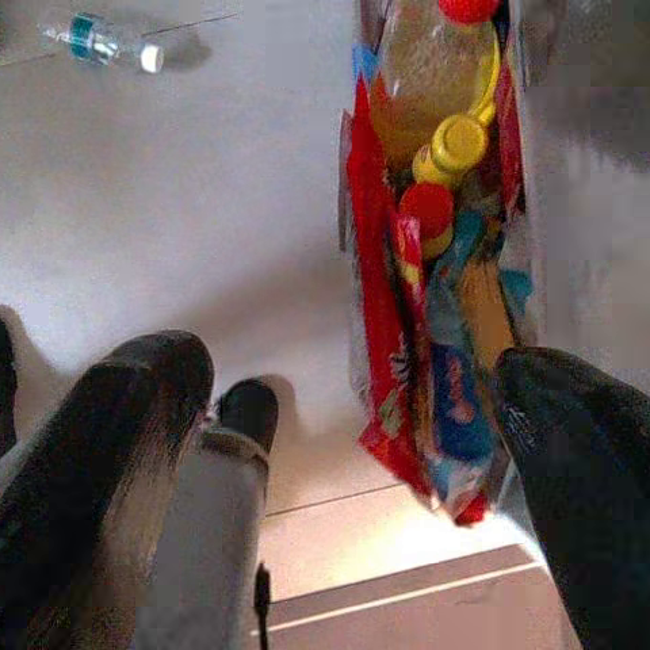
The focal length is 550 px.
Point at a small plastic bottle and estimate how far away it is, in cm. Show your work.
Location: (102, 41)
Opposite edges: (40, 26), (163, 53)
Size in pixels = sqrt((163 - 40)^2 + (53 - 26)^2) = 126 px
True size ≈ 14.0 cm
Distance = focal length * true size / size in pixels = 550 * 14.0 / 126 = 61.1 cm
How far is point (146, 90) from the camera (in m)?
0.62
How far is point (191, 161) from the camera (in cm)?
63.1
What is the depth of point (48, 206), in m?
0.63
